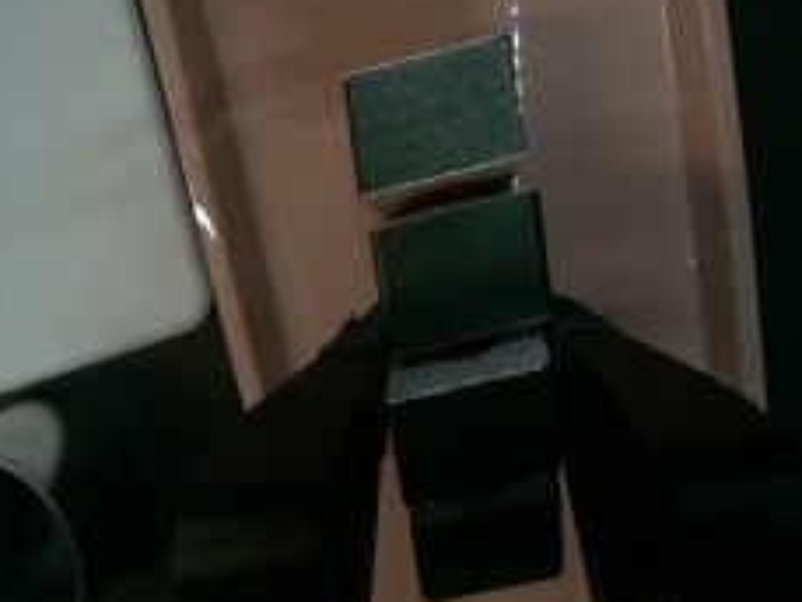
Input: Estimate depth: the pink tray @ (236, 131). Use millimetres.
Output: 162 millimetres
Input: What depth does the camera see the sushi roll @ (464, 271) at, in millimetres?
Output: 106 millimetres
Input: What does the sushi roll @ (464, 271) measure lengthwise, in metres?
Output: 0.032 metres
